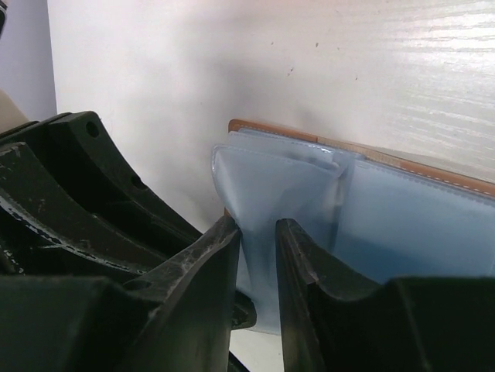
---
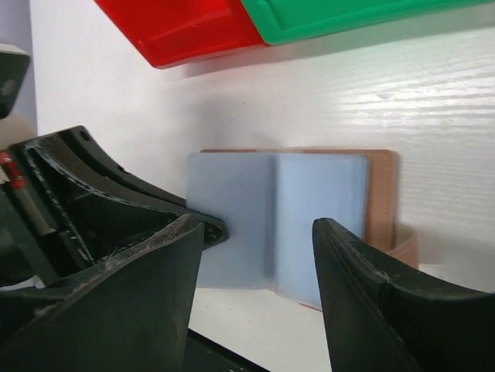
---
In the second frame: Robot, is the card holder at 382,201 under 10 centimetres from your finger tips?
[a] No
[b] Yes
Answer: b
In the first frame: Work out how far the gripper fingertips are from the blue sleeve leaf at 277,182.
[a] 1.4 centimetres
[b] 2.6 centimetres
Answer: b
